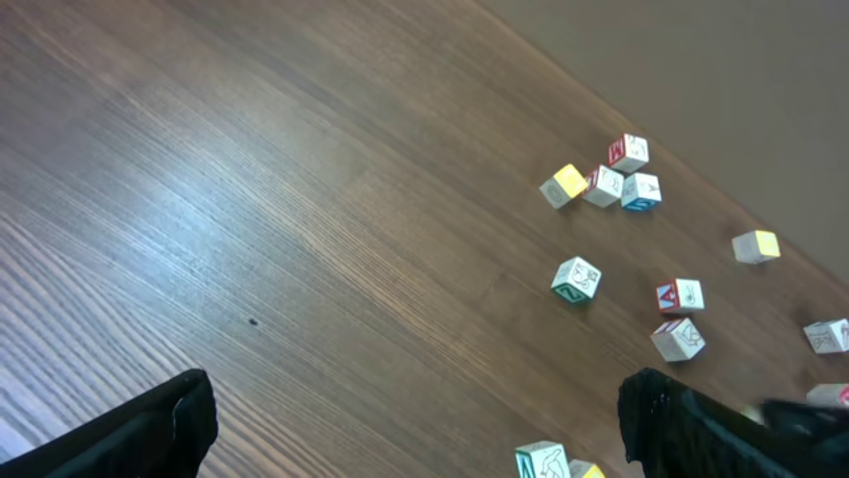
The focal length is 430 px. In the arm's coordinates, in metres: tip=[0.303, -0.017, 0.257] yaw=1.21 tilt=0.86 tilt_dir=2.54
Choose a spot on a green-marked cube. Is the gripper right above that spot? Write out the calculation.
Green-marked cube: at (579, 276)
Spot straight below the gripper: (328, 403)
Gap right in the picture ≈ 0.218 m
Gap up in the picture ≈ 0.113 m
Picture right, in the arm's axes = (cos(yaw), sin(yaw)) = (cos(1.21), sin(1.21)) = (0.353, 0.936)
Picture up, in the arm's axes = (-sin(yaw), cos(yaw)) = (-0.936, 0.353)
Move = gap right × picture right + gap up × picture up = 0.218 × (0.353, 0.936) + 0.113 × (-0.936, 0.353) = (-0.029, 0.244) m
Target = tip + move = (0.303, -0.017) + (-0.029, 0.244) = (0.274, 0.227) m
Length of the move = √((-0.029)² + 0.244²) = 0.246 m
Lined up (within 0.02 m)? 0.246 ≥ 0.02, so no
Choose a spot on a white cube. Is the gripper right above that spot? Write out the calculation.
White cube: at (679, 340)
Spot straight below the gripper: (328, 403)
Gap right in the picture ≈ 0.324 m
Gap up in the picture ≈ 0.060 m
Picture right, in the arm's axes = (cos(yaw), sin(yaw)) = (cos(1.21), sin(1.21)) = (0.353, 0.936)
Picture up, in the arm's axes = (-sin(yaw), cos(yaw)) = (-0.936, 0.353)
Move = gap right × picture right + gap up × picture up = 0.324 × (0.353, 0.936) + 0.060 × (-0.936, 0.353) = (0.058, 0.324) m
Target = tip + move = (0.303, -0.017) + (0.058, 0.324) = (0.361, 0.307) m
Length of the move = √(0.058² + 0.324²) = 0.329 m
Lined up (within 0.02 m)? 0.329 ≥ 0.02, so no
